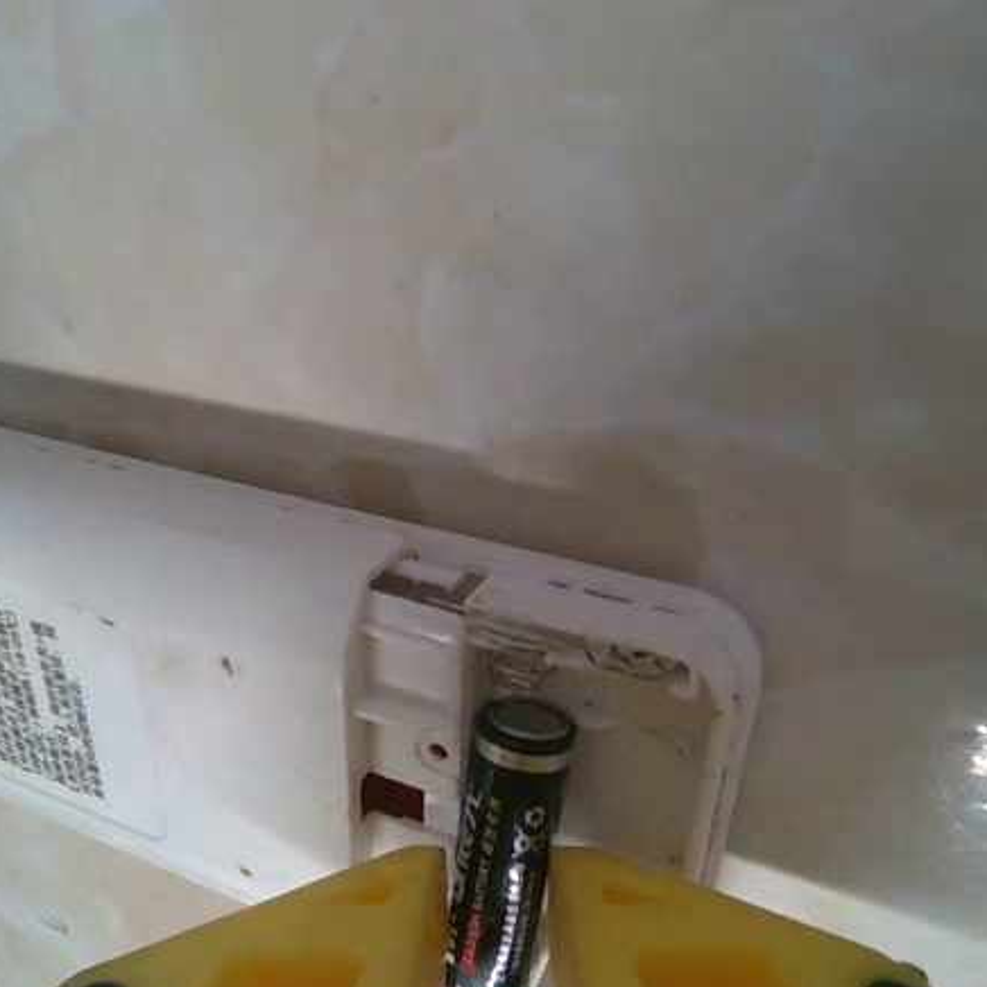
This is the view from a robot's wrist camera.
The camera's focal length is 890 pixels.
Horizontally speaking, is the battery at [505, 870] between the remote at [157, 657] and the left edge of the image? no
Which side of the photo, top or bottom, should a crop start from so that the remote at [157, 657] disappears before the battery at [505, 870]? top
From the camera's view, a person staring at the remote at [157, 657] hears 'look at the battery at [505, 870]'. Which way do they turn, right or left? right
